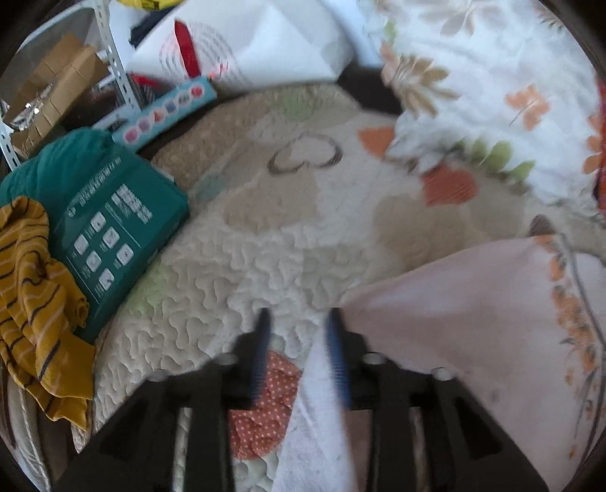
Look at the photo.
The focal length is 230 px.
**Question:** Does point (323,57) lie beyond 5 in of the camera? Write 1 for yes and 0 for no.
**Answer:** 1

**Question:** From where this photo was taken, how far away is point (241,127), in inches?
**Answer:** Its depth is about 13.4 in.

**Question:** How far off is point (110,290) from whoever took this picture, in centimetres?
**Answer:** It's about 20.0 cm away.

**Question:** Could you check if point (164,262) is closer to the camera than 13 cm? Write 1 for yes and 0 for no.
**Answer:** 0

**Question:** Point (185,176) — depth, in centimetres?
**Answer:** Around 29.5 cm.

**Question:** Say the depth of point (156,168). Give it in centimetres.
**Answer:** Roughly 24.4 cm from the viewpoint.

